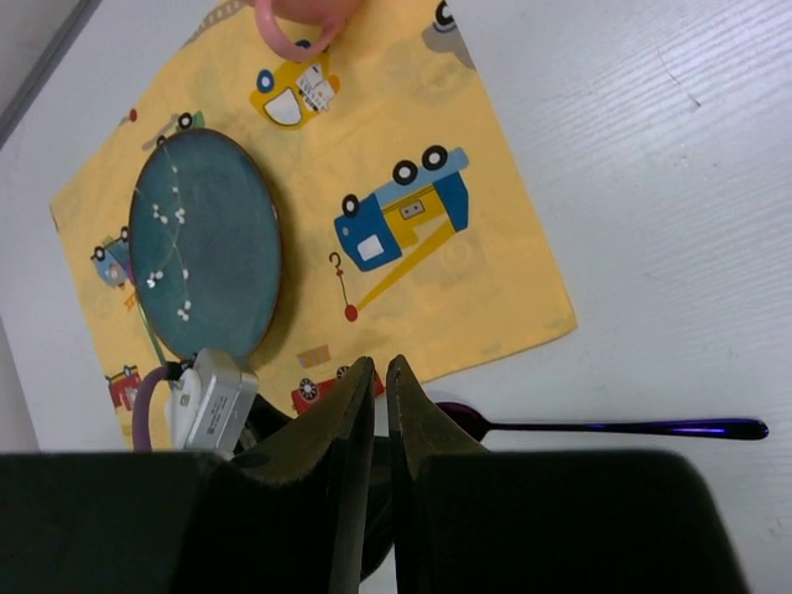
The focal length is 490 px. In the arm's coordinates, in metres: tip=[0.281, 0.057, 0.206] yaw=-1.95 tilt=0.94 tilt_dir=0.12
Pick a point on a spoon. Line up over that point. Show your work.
Spoon: pixel (746, 430)
Spot straight below the gripper: (556, 308)
Gap right in the picture ≈ 0.100 m
Gap up in the picture ≈ -0.061 m
Picture right, in the arm's axes = (cos(yaw), sin(yaw)) = (cos(-1.95), sin(-1.95)) = (-0.370, -0.929)
Picture up, in the arm's axes = (-sin(yaw), cos(yaw)) = (0.929, -0.370)
Move = gap right × picture right + gap up × picture up = 0.100 × (-0.370, -0.929) + (-0.061) × (0.929, -0.370) = (-0.094, -0.070) m
Goal = tip + move = (0.281, 0.057) + (-0.094, -0.070) = (0.187, -0.013) m
Length of the move = √((-0.094)² + (-0.070)²) = 0.117 m
Lined up already (within 0.02 m)? 0.117 ≥ 0.02, so no
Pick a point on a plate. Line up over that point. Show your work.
Plate: pixel (204, 238)
Spot straight below the gripper: (556, 308)
Gap right in the picture ≈ -0.321 m
Gap up in the picture ≈ 0.054 m
Picture right, in the arm's axes = (cos(yaw), sin(yaw)) = (cos(-1.95), sin(-1.95)) = (-0.370, -0.929)
Picture up, in the arm's axes = (-sin(yaw), cos(yaw)) = (0.929, -0.370)
Move = gap right × picture right + gap up × picture up = -0.321 × (-0.370, -0.929) + 0.054 × (0.929, -0.370) = (0.169, 0.278) m
Goal = tip + move = (0.281, 0.057) + (0.169, 0.278) = (0.450, 0.335) m
Length of the move = √(0.169² + 0.278²) = 0.325 m
Lined up already (within 0.02 m)? 0.325 ≥ 0.02, so no
